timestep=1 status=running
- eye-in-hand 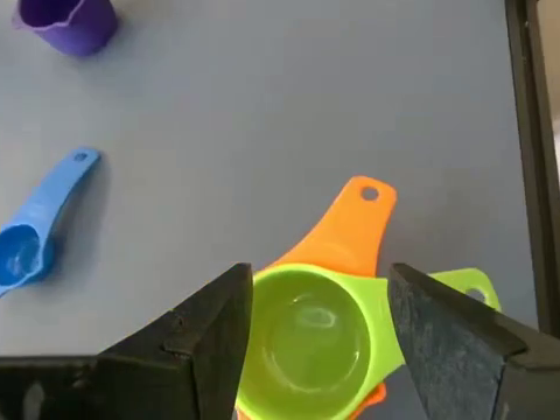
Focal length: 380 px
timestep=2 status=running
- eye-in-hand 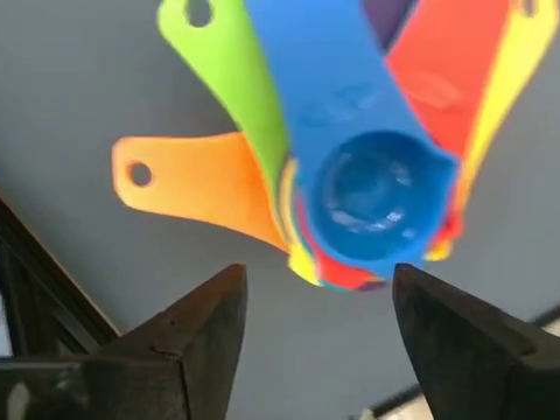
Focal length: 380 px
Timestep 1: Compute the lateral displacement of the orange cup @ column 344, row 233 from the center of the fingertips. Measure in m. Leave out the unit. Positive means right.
0.019
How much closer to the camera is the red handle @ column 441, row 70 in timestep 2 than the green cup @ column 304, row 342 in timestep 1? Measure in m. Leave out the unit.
0.082
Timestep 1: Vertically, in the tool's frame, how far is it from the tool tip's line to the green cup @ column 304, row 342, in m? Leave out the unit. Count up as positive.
-0.086
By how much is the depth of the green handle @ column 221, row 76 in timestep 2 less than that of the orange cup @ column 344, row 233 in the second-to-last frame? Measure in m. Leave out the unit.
0.061
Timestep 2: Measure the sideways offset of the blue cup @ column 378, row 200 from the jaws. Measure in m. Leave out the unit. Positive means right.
0.025
